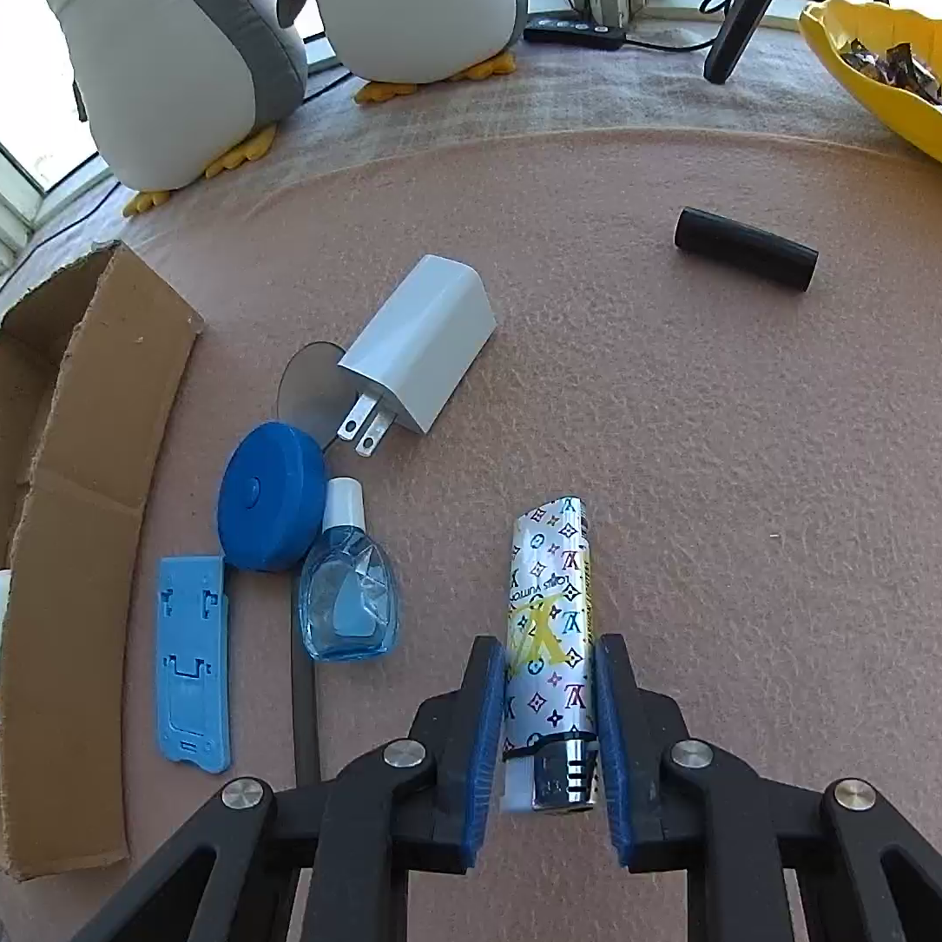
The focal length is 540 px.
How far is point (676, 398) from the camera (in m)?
0.161
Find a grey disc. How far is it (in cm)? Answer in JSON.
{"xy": [315, 397], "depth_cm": 18.1}
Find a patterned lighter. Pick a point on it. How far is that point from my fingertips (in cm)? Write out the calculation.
Where the fingertips would meet: pixel (550, 658), depth: about 12.9 cm
Patterned lighter: pixel (551, 734), depth: about 10.1 cm
Ahead = object depth - fingertip depth = 10.1 - 12.9 = -2.8 cm
Right of the fingertips: about 0.0 cm
Down from the fingertips: about 0.8 cm
Total distance = sqrt(ahead^2 + right^2 + down^2) = sqrt((-2.8)^2 + 0.0^2 + 0.8^2) = 2.9 cm
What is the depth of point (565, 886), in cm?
12.3
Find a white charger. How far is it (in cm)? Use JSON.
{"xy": [421, 342], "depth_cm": 14.4}
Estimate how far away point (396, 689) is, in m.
0.147
